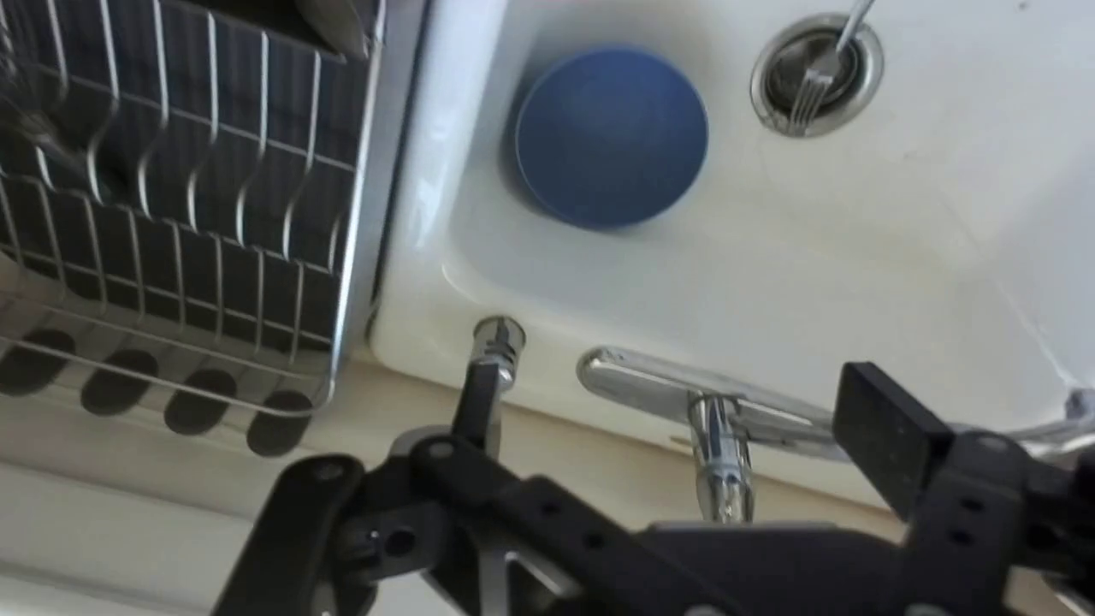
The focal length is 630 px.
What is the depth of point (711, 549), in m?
0.091
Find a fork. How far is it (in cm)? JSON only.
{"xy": [823, 69], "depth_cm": 57.0}
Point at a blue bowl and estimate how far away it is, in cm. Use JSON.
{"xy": [610, 118], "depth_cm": 54.9}
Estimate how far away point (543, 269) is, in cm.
58.6
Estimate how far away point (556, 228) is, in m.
0.609
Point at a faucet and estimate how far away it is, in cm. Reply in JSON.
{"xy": [736, 413], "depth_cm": 53.6}
